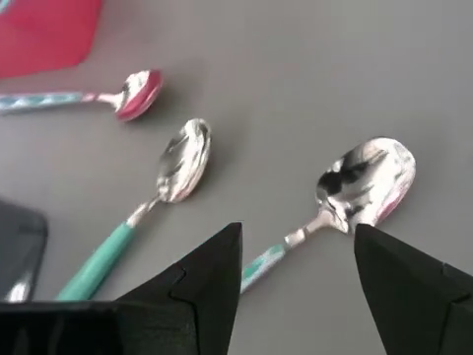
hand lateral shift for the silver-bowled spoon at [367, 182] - 3.9 centimeters to the right
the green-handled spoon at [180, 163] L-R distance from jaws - 6.9 centimeters to the left
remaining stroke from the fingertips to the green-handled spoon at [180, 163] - 10.1 centimeters
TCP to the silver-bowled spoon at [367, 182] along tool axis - 5.8 centimeters
